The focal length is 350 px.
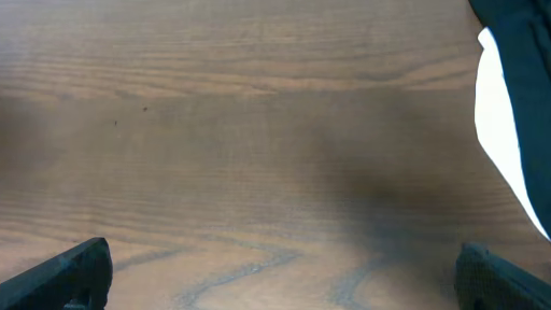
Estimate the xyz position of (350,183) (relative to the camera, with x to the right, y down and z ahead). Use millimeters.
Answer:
(74, 28, 343)

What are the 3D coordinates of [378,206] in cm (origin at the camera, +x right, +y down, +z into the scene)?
(9.7, 4.8, 32.9)

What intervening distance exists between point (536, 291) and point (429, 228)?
10.40 inches

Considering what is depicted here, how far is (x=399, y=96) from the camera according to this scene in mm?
377

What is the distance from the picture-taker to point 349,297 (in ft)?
0.982

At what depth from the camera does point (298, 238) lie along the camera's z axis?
0.327 meters

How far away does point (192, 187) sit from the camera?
0.365 metres

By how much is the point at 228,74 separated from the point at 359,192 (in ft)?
0.692

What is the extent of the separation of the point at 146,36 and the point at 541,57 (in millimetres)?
475

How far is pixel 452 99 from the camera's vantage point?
366 millimetres

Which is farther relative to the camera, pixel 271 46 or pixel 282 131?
pixel 271 46

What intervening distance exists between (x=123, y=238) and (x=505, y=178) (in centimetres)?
37.2

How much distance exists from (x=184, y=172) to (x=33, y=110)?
0.234 meters

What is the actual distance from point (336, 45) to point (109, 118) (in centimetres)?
28.8

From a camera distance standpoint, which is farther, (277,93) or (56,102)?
(56,102)

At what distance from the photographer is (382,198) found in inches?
13.06

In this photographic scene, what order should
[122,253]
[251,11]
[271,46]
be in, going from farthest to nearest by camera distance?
[251,11], [271,46], [122,253]

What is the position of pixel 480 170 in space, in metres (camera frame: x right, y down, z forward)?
(0.196, 0.015, 0.329)

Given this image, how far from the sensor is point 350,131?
1.203 ft

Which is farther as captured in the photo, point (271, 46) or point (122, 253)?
point (271, 46)

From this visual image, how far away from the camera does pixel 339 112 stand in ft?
1.244

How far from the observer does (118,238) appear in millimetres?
353

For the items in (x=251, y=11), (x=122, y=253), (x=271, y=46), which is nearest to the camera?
(x=122, y=253)
